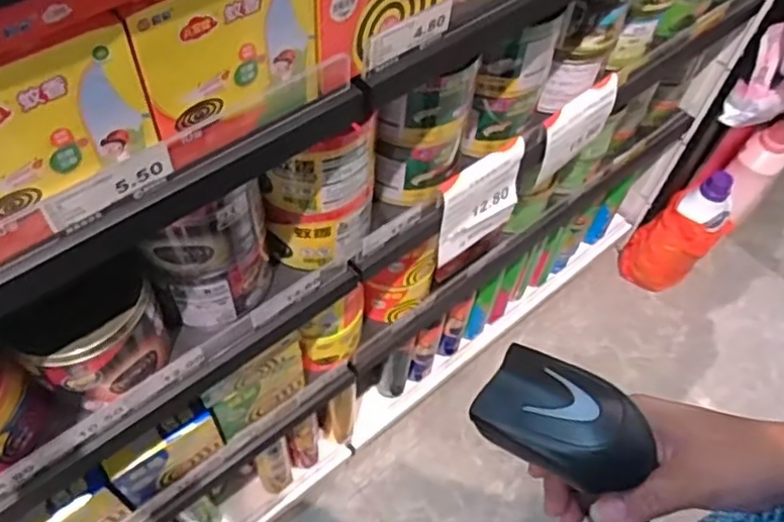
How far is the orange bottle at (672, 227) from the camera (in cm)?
153.5
